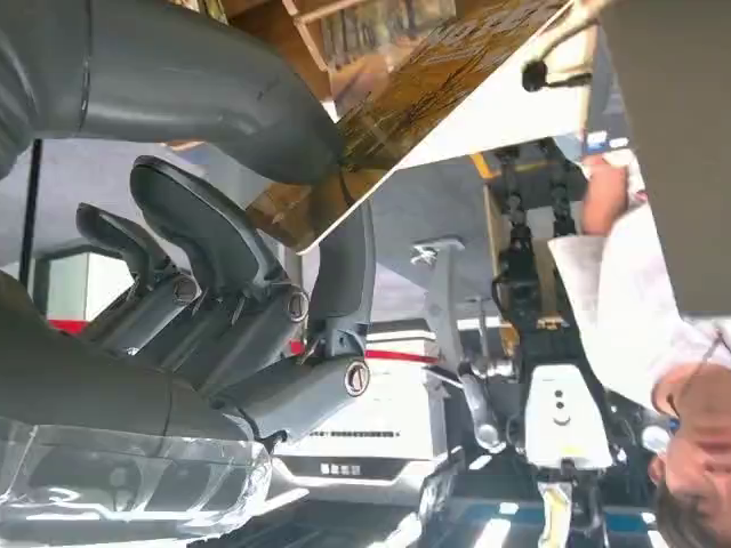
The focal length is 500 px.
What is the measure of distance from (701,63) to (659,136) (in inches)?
2.22

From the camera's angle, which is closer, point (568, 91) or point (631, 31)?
point (631, 31)

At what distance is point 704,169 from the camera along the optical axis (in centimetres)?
25.7

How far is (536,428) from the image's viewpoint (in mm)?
1937

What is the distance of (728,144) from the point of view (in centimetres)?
25.9

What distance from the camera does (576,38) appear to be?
38.8cm

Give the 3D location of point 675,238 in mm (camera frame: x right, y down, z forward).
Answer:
(146, -17, 243)

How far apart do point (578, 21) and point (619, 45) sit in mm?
66

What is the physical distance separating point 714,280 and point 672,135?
0.090m

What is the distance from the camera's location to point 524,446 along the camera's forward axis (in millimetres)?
1967

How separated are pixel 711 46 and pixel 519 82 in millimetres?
172

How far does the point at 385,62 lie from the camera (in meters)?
0.196

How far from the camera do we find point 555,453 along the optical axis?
191.1cm

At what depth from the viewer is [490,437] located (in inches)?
84.84

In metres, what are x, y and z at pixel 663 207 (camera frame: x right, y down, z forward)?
(0.146, -0.033, 0.254)

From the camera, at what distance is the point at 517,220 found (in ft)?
8.153

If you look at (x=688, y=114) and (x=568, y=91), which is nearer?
(x=688, y=114)

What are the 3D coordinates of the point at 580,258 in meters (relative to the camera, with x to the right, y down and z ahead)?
(0.448, -0.032, 1.067)

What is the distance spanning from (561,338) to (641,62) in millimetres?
1886
